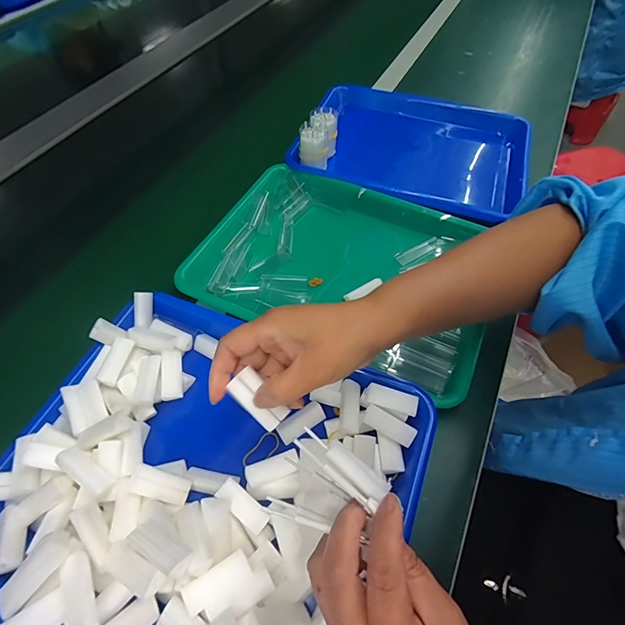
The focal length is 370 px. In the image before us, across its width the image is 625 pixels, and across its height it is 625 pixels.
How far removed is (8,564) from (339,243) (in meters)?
0.430

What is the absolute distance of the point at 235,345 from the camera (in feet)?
0.852

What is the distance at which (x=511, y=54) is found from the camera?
76.3 cm

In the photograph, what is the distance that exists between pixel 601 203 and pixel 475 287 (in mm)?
108

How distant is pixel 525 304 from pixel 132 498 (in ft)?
1.139

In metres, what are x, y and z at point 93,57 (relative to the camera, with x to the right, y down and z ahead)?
(-0.854, -0.995, 1.445)

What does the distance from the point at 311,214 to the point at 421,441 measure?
1.039 ft

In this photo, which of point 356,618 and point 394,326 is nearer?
point 356,618

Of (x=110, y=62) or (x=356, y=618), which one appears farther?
(x=110, y=62)

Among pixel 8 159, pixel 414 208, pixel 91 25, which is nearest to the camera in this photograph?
pixel 414 208

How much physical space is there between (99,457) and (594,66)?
2113 millimetres

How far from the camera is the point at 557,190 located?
320mm

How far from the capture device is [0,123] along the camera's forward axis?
1.552m

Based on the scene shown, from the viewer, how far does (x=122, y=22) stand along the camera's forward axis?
140.4cm

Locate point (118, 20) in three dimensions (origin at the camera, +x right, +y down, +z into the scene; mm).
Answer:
(-727, -1096, 1388)

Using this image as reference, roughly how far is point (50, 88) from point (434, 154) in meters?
1.670

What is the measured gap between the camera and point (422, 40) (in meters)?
1.165

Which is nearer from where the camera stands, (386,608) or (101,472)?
(386,608)

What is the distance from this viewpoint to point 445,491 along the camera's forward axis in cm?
32.7

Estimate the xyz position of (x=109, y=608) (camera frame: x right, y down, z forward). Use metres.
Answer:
(-0.135, 0.196, 0.245)

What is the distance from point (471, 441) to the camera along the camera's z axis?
353 millimetres

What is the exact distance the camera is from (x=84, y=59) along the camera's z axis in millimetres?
1439

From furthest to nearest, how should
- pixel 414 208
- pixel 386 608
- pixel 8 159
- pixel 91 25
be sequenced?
pixel 8 159, pixel 91 25, pixel 414 208, pixel 386 608
